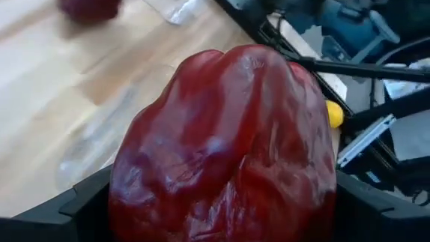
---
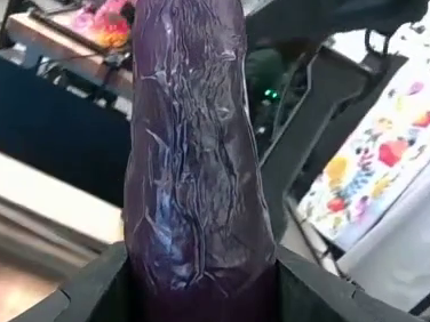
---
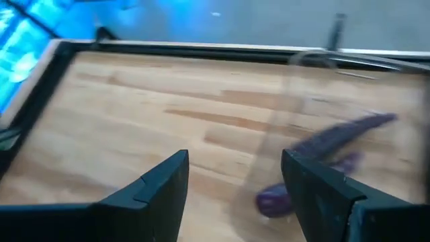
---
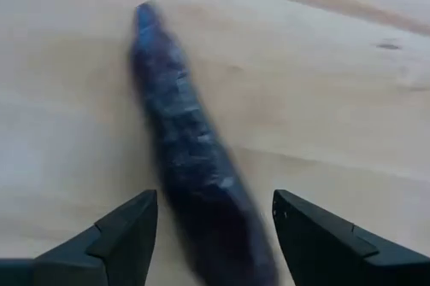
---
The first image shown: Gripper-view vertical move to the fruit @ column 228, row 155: up
